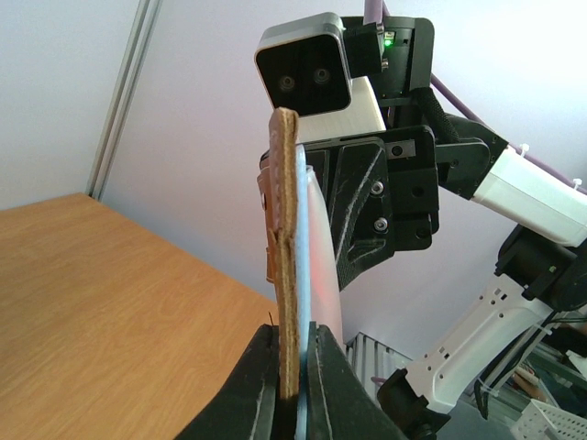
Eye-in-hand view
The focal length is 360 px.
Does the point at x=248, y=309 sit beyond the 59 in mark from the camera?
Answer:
no
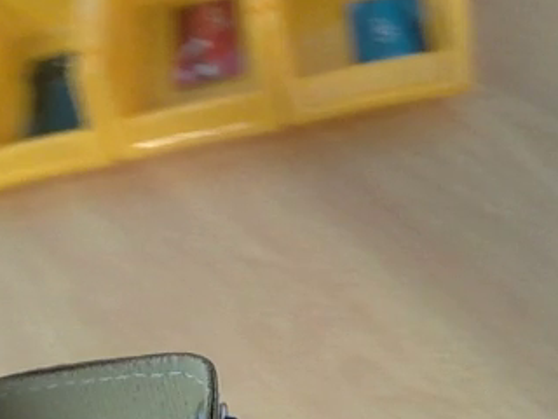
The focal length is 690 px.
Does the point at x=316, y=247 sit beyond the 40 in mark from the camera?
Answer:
no
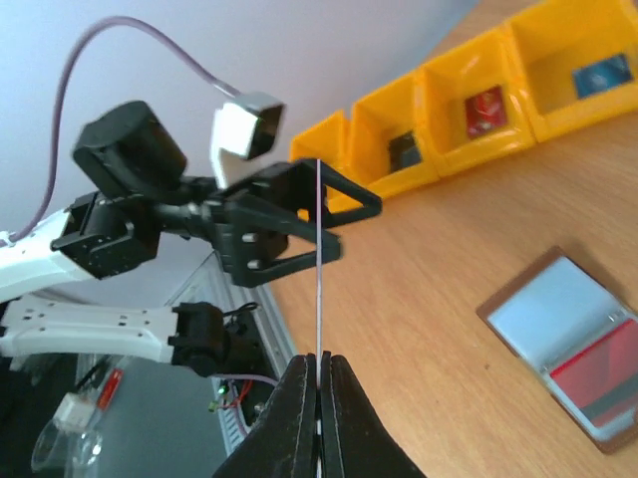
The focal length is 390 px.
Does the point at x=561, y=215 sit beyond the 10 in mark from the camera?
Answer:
yes
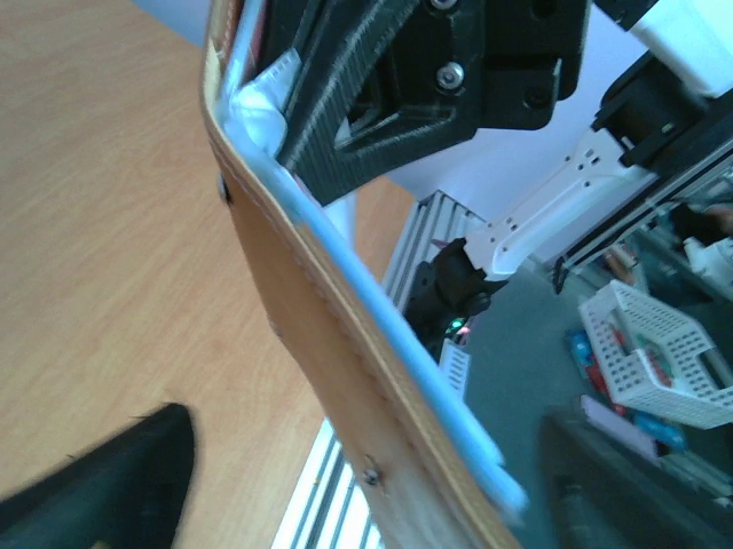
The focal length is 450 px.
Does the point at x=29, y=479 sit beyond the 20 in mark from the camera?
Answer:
no
